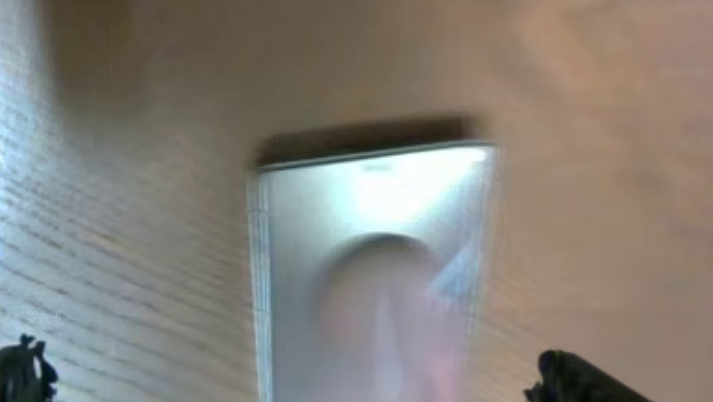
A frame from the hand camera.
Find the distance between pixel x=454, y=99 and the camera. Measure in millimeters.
approx. 201 mm
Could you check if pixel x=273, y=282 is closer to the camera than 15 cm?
no
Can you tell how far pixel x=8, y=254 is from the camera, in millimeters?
approx. 158 mm
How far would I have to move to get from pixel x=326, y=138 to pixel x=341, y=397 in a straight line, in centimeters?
approx. 9.7 cm
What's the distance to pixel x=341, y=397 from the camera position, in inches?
approx. 8.7 in
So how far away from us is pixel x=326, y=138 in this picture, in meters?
approx. 0.186 m
